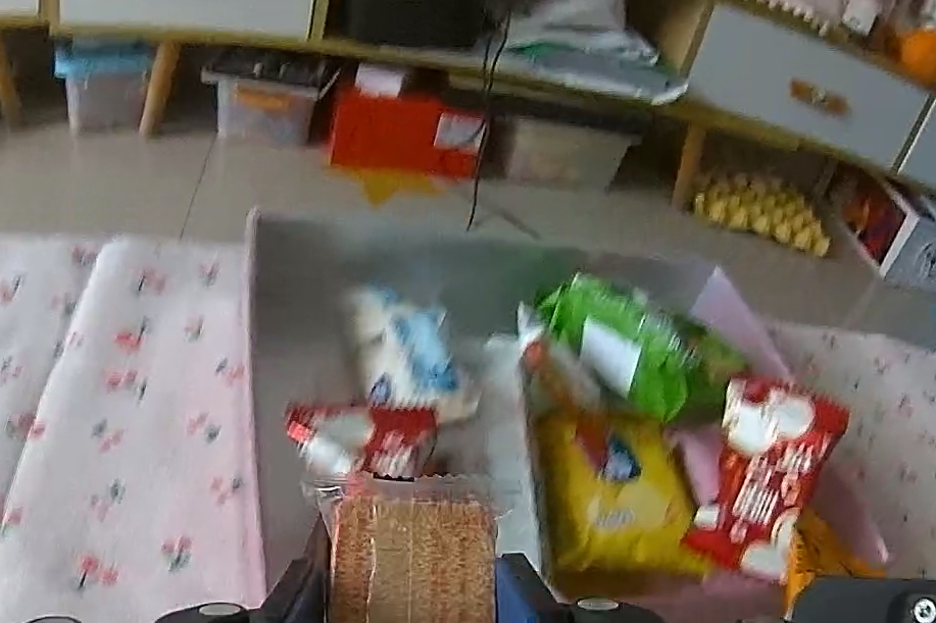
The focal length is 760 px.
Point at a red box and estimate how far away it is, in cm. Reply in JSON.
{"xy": [409, 131], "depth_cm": 105.6}
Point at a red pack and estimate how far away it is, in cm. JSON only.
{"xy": [783, 429], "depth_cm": 26.1}
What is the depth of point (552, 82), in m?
0.978
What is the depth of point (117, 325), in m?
0.325
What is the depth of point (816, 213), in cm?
134.3
